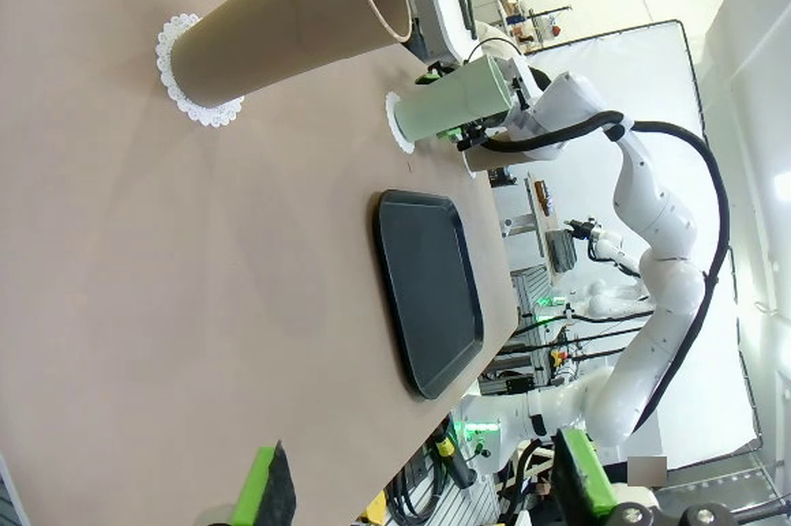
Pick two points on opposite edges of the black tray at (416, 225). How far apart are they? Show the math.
Actual span ≈ 26.7 cm
Edge pixels: (409, 193), (451, 380)
Apparent span = sqrt((451 - 409)^2 + (380 - 193)^2) = 192 px
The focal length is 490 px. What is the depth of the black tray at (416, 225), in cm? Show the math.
Depth = focal length * actual span / apparent span = 490 * 26.7 / 192 = 68.1 cm
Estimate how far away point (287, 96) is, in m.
0.44
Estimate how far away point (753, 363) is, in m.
3.25
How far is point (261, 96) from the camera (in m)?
0.40
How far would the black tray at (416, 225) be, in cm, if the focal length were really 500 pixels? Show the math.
Depth = focal length * actual span / apparent span = 500 * 26.7 / 192 = 69.5 cm
